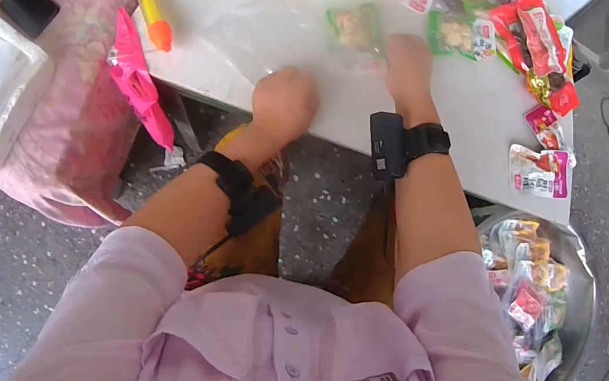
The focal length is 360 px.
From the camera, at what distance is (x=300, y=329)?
306 mm

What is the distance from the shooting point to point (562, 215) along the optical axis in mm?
523

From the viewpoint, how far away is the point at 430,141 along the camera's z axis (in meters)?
0.371

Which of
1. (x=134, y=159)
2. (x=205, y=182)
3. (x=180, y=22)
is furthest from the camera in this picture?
(x=134, y=159)

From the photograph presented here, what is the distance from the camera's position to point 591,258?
83.9 centimetres

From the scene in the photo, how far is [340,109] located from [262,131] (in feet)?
0.397

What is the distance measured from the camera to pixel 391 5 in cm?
50.4

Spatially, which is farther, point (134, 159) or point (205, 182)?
point (134, 159)

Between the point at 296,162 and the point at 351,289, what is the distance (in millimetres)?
488

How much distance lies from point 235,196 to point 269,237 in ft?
0.435

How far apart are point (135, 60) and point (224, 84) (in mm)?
139

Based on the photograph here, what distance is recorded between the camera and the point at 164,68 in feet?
1.462

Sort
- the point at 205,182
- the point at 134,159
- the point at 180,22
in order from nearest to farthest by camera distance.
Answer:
the point at 205,182, the point at 180,22, the point at 134,159

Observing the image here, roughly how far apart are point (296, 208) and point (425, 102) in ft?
1.788

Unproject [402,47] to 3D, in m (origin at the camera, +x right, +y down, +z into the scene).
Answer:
(0.130, -0.185, 0.432)

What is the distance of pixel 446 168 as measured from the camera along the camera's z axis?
36.7cm

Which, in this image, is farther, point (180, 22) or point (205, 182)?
point (180, 22)

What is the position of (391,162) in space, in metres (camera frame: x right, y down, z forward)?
(0.091, -0.028, 0.367)

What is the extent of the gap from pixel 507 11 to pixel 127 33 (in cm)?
64.0

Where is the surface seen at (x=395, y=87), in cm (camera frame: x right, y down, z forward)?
(11.2, -12.3, 41.6)

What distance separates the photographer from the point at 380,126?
0.370 metres

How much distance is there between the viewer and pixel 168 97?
585mm
